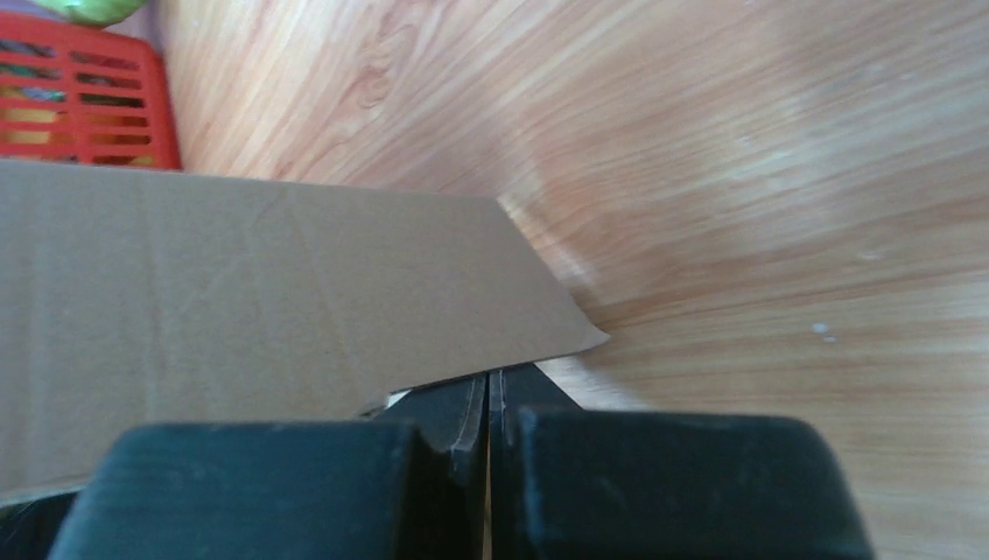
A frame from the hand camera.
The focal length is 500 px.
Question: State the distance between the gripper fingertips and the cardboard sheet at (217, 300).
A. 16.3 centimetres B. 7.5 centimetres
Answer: B

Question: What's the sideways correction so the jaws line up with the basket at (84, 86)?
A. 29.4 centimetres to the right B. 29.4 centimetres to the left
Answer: B

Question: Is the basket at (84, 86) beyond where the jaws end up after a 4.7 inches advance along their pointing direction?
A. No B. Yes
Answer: B

